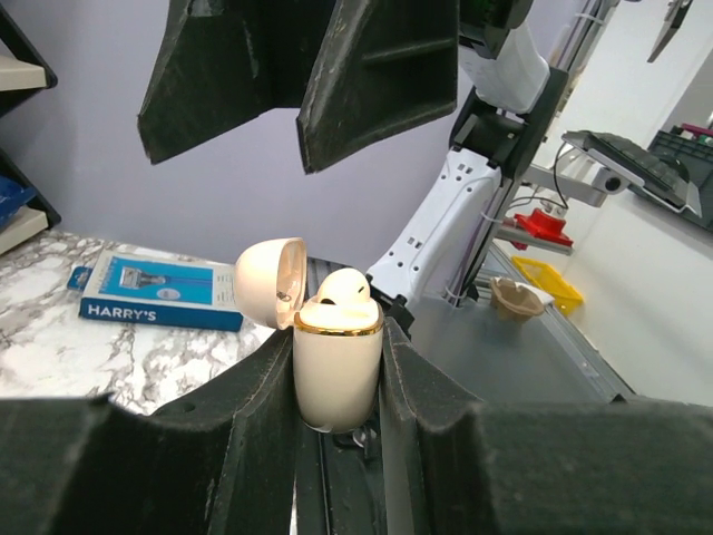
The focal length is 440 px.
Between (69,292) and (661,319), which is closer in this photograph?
(69,292)

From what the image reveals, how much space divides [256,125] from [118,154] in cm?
21.5

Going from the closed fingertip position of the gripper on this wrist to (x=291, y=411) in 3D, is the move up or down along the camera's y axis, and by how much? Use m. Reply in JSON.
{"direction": "down", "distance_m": 0.018}

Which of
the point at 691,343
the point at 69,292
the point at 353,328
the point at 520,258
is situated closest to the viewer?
the point at 353,328

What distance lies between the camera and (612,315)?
98.03 inches

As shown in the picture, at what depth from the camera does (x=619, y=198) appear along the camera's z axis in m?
2.60

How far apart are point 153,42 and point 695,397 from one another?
247.5 centimetres

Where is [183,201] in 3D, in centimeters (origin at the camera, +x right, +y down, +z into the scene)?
(-29.0, -11.8, 71.4)

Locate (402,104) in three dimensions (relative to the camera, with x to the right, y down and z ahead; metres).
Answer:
(0.016, -0.061, 0.157)

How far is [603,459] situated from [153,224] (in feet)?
2.58

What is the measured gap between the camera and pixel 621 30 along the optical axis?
2.49 m

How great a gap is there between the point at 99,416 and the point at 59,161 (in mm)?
775

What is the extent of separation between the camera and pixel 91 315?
0.52 metres

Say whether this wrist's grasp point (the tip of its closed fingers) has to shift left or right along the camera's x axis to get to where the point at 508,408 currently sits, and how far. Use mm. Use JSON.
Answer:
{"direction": "right", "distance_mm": 18}

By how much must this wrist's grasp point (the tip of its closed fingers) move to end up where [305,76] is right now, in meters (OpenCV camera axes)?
(-0.017, -0.103, 0.038)

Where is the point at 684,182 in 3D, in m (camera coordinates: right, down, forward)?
(0.506, -0.141, 0.672)

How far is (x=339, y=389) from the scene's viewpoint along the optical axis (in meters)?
0.11

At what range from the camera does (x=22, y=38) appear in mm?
539

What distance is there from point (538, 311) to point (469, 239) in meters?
0.20

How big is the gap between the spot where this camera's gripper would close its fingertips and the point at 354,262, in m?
0.69

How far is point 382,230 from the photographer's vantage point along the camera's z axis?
81.0 cm

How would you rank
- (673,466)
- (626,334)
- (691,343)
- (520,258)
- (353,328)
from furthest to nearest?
(520,258), (626,334), (691,343), (353,328), (673,466)

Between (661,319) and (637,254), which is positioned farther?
(637,254)

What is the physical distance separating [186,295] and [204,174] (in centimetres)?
22.9

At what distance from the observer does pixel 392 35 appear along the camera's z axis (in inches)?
5.51

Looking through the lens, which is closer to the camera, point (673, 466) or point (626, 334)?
point (673, 466)

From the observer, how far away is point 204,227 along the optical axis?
29.27 inches
